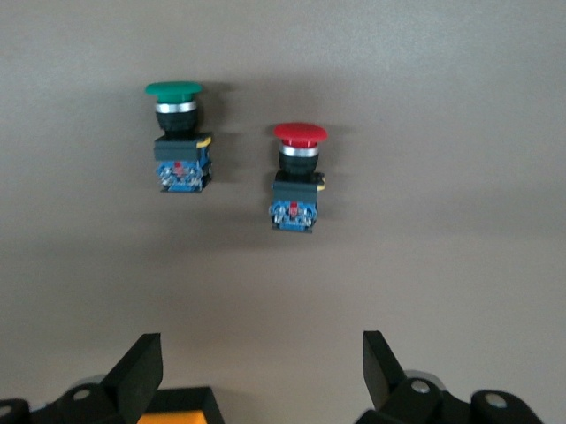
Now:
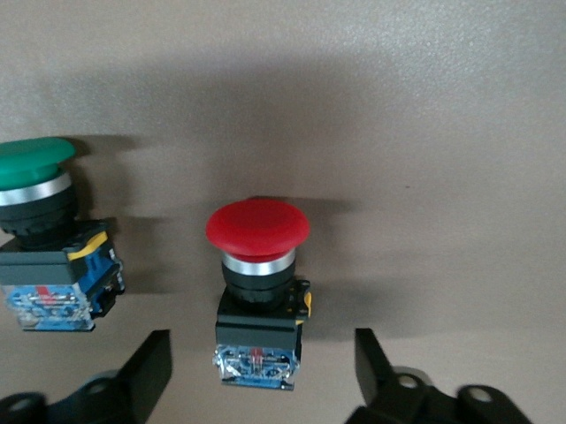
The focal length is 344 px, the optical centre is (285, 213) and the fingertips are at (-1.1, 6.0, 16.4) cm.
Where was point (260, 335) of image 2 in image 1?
[297, 194]
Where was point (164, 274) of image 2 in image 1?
[237, 169]
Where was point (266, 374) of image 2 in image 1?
[298, 221]
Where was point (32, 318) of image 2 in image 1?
[167, 183]
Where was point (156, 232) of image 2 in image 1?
[235, 142]
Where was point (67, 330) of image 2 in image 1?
[186, 192]
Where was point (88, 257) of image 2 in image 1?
[202, 149]
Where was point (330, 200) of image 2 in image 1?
[337, 126]
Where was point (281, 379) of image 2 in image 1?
[306, 225]
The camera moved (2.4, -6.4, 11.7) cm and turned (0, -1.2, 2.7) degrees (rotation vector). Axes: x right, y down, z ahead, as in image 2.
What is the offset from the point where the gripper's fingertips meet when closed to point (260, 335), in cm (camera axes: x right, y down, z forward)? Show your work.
Same point in image 1: (297, 194)
Lens distortion: small
With the camera's turn undone = (297, 194) rotated by (0, 1.2, -2.7) degrees = (303, 193)
Shift in y = 193 - 335 = -142 px
Pixels from centre = 193 - 213 = -20 px
Depth = (focal length · move down - pixels from centre · move ahead) / shift = (344 · (-6.4) - (-20) · 11.7) / (-142) = (-2201.6 - (-234)) / (-142) = -1967.6 / (-142) = 13.9 cm
Right of the camera = (x - centre x) · depth / focal length = (260 - 285) · 13.9 / 344 = -1.0 cm
Down from the camera = (y - centre y) · depth / focal length = (335 - 213) · 13.9 / 344 = 4.9 cm
Offset = (right, down, depth) - fingertips = (-1.0, 4.9, 13.9) - (-1.1, 6.0, 16.4) = (0.1, -1.1, -2.5) cm
Is that point where the fingertips would close? maybe
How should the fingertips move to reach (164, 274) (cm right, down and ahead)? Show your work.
Same point in image 1: (237, 169)
Lens distortion: small
With the camera's turn undone = (237, 169) rotated by (0, 1.2, -2.7) degrees = (242, 171)
Shift in y = 171 - 274 = -103 px
Pixels from centre = 171 - 213 = -42 px
Depth = (focal length · move down - pixels from centre · move ahead) / shift = (344 · (-6.4) - (-42) · 11.7) / (-103) = (-2201.6 - (-491.4)) / (-103) = -1710.2 / (-103) = 16.6 cm
Right of the camera = (x - centre x) · depth / focal length = (164 - 285) · 16.6 / 344 = -5.8 cm
Down from the camera = (y - centre y) · depth / focal length = (274 - 213) · 16.6 / 344 = 2.9 cm
Offset = (right, down, depth) - fingertips = (-5.8, 2.9, 16.6) - (-1.1, 6.0, 16.4) = (-4.7, -3.1, 0.2) cm
Is that point where the fingertips would close? no
